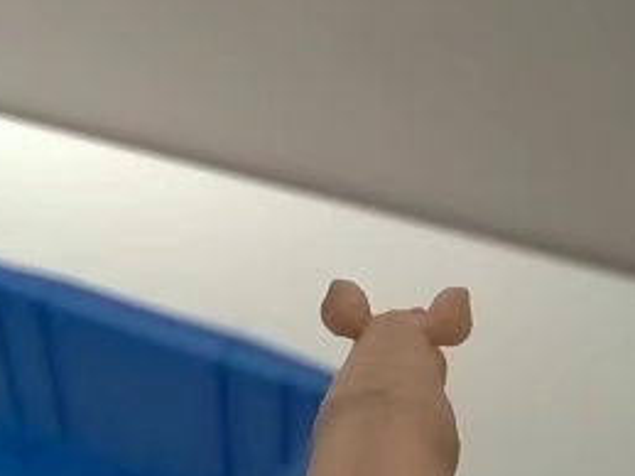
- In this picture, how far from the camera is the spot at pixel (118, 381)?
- 0.339 m.
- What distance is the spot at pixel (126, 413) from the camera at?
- I'd say 0.346 m.
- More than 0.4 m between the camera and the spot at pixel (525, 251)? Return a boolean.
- True
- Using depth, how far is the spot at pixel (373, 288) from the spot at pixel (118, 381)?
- I get 0.169 m.
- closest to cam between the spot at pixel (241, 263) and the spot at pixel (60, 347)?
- Should be the spot at pixel (60, 347).
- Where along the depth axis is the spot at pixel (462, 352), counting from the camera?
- It's about 0.434 m away.
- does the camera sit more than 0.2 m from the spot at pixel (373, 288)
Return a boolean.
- True
